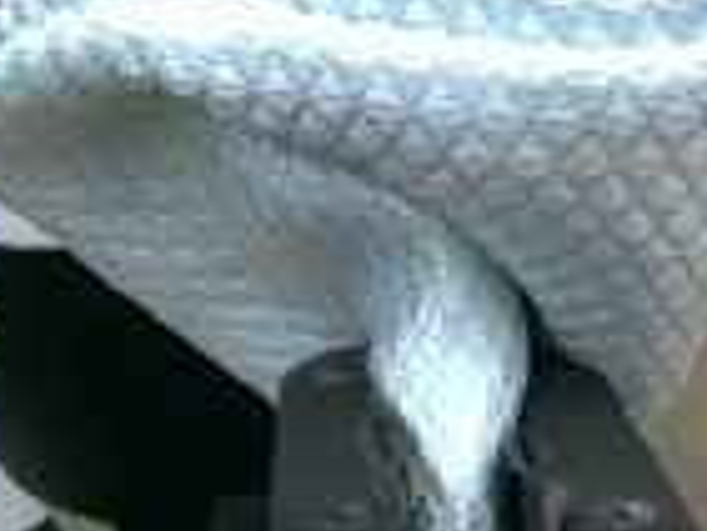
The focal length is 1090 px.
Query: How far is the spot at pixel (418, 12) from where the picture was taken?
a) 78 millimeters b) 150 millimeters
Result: a) 78 millimeters
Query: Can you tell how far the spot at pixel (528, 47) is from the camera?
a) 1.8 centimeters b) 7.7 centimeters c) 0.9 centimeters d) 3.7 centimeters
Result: b) 7.7 centimeters
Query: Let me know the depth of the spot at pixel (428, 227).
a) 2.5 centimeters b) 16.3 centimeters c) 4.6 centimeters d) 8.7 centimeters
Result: d) 8.7 centimeters
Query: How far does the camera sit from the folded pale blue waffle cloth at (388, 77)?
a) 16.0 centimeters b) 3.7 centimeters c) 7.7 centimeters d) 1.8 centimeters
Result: c) 7.7 centimeters
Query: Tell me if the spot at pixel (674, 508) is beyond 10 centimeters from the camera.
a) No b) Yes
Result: a) No
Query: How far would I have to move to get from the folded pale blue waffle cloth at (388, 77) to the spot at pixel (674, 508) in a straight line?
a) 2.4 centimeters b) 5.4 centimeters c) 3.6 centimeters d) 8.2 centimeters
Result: c) 3.6 centimeters
